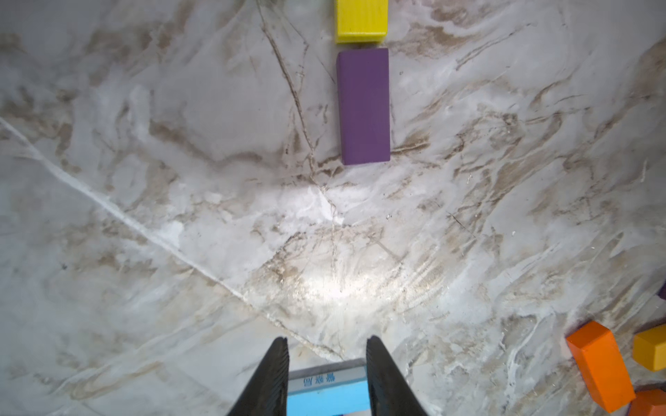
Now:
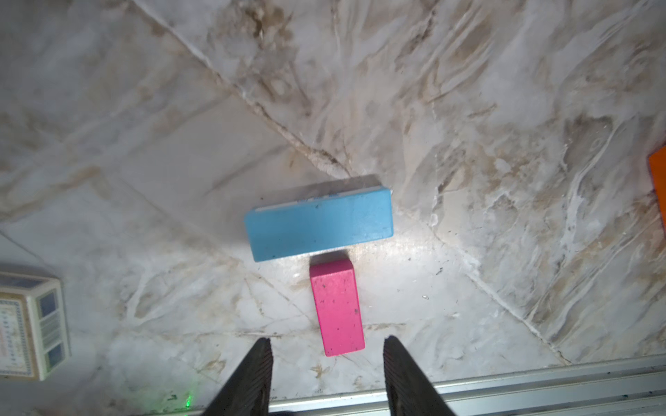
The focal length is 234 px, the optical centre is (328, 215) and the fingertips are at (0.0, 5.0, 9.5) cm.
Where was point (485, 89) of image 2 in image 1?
[441, 304]
